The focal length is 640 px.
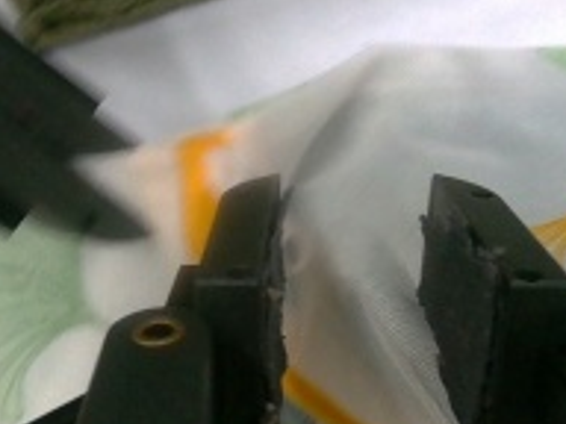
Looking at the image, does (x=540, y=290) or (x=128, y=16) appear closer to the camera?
(x=540, y=290)

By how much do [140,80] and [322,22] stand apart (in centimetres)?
7.7

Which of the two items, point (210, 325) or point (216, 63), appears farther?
point (216, 63)

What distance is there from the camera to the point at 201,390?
6.1 centimetres

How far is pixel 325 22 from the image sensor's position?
0.257 m

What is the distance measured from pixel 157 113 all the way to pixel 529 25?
0.154 metres

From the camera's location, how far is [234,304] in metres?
0.072

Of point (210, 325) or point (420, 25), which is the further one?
point (420, 25)

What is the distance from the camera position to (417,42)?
25.4 centimetres

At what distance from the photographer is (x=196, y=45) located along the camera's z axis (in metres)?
0.251

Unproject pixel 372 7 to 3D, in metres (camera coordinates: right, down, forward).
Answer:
(0.037, -0.084, 0.261)

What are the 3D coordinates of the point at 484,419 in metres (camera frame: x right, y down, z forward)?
(0.024, 0.024, 0.075)

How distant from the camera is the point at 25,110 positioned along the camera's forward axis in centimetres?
10.7

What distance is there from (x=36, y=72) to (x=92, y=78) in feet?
0.467

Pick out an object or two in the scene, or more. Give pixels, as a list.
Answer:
- cloth (361, 186)

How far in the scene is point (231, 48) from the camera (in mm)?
251

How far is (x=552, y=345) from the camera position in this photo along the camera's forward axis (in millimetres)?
72
